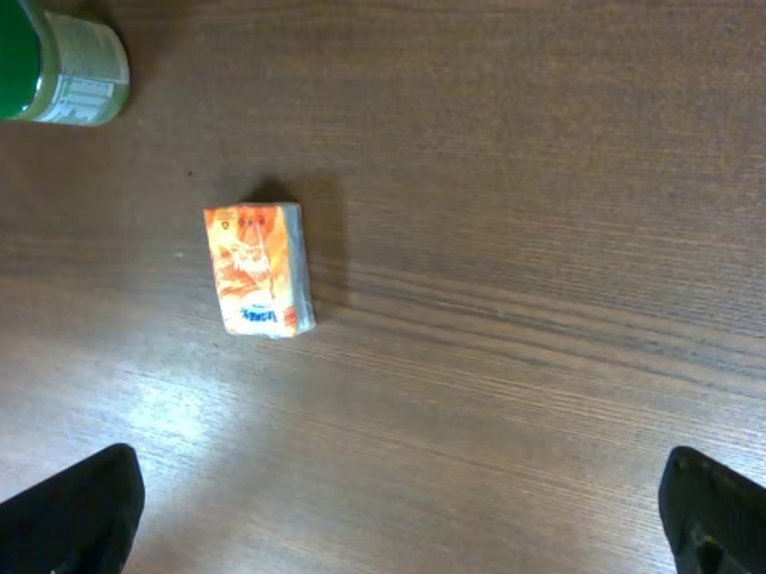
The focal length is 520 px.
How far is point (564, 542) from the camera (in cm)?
28.5
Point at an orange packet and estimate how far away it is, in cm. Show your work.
Pixel: (256, 230)
Edge pixels: (251, 205), (268, 336)
Size in pixels = √((268 − 251)² + (336 − 205)²) = 132 px
Actual size ≈ 7.5 cm
Distance from the camera = focal length × actual size ÷ size in pixels = 520 × 7.5 ÷ 132 = 29.5 cm
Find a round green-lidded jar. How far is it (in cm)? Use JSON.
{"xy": [13, 61], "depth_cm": 25.6}
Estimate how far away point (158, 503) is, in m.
0.396
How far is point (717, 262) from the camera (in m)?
0.233
